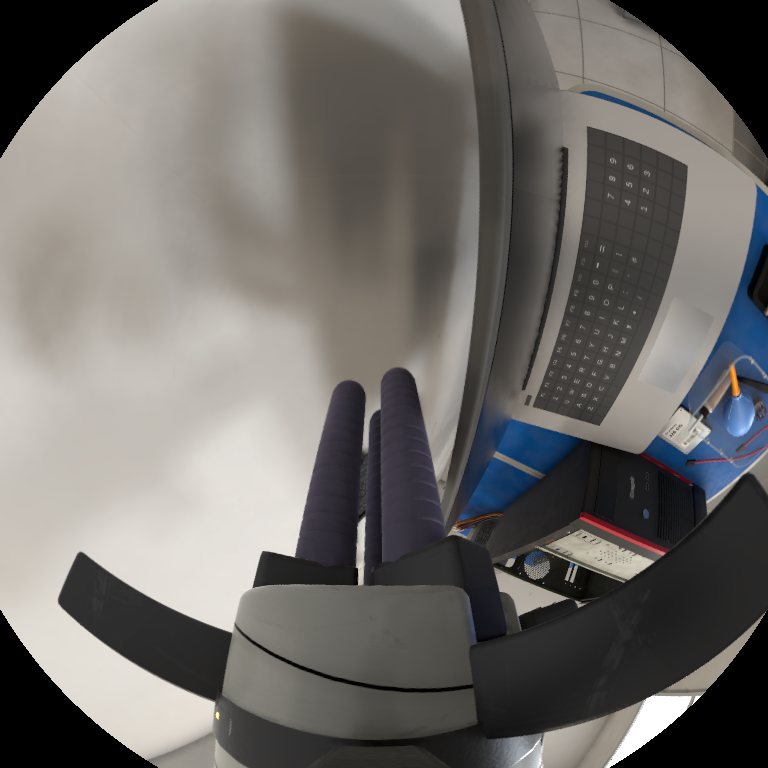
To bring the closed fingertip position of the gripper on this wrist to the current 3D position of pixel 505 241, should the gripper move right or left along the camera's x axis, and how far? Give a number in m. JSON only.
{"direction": "right", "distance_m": 0.029}

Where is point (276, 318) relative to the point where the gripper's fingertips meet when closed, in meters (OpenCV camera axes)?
(-0.061, -0.044, 0.009)

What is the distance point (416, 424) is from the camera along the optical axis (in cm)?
9.1

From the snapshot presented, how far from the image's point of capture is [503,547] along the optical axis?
46.8 centimetres

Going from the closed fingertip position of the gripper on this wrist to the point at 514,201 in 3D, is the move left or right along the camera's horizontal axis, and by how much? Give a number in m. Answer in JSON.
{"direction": "right", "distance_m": 0.032}

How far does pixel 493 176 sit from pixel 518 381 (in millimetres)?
198

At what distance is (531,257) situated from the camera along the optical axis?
0.267 ft

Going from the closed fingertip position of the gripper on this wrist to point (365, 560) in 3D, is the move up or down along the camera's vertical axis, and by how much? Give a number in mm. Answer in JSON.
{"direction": "down", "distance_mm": 53}

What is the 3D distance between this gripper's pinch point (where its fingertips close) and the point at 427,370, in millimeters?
331

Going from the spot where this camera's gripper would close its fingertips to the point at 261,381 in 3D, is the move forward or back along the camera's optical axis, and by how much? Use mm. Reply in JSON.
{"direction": "forward", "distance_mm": 18}

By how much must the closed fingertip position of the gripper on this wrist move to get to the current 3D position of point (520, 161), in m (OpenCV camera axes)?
(0.035, -0.057, -0.100)

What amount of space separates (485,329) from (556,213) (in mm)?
175

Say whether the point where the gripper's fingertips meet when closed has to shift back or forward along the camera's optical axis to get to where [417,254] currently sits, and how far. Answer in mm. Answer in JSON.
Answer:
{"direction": "forward", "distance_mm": 121}

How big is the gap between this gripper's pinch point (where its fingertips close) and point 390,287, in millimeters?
143

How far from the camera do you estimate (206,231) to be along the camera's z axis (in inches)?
3.48

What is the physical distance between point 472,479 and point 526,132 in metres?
0.196

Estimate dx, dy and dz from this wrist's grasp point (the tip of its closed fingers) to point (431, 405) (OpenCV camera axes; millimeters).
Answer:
(112, 44, 463)

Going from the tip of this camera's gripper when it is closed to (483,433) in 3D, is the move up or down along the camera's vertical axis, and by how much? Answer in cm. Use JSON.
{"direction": "down", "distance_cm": 1.8}

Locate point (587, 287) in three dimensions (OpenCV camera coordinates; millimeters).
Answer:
(215, -102, 214)

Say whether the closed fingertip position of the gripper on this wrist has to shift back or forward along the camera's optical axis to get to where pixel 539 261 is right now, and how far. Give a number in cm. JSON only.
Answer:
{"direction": "back", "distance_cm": 3.5}
